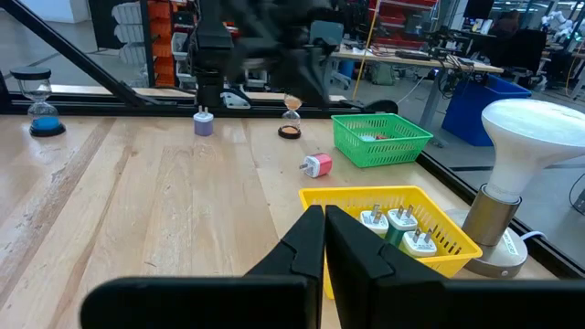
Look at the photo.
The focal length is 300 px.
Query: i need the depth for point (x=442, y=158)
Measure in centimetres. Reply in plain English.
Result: Measured from the camera, point (x=442, y=158) is 256.5 centimetres away.
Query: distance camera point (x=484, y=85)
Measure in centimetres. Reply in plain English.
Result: The estimated depth of point (x=484, y=85) from the camera is 265.7 centimetres.
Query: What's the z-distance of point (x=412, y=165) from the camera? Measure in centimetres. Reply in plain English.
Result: Measured from the camera, point (x=412, y=165) is 53.4 centimetres away.
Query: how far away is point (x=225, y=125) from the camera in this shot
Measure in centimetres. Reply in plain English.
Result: From the lens, point (x=225, y=125) is about 58.7 centimetres away.
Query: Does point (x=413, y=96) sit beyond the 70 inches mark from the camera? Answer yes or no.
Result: yes
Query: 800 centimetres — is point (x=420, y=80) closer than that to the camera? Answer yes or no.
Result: yes
